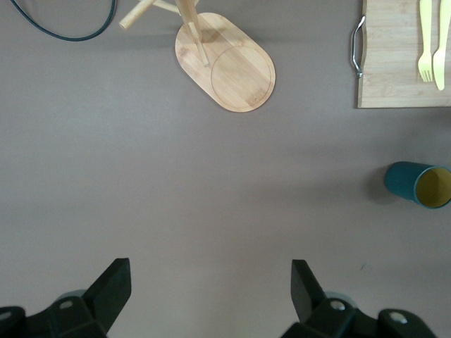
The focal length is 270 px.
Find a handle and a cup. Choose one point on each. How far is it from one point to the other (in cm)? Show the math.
Handle: at (363, 17), depth ≈ 52.9 cm
Cup: at (430, 188), depth ≈ 55.2 cm
Gap across the image ≈ 36.6 cm
Depth gap = 55.2 - 52.9 = 2.3 cm
Straight-line distance = √(gap across the image² + depth gap²) = √(36.6² + 2.3²) = 36.7 cm
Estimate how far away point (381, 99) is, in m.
0.55
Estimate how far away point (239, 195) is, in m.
0.59
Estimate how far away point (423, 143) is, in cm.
58.5
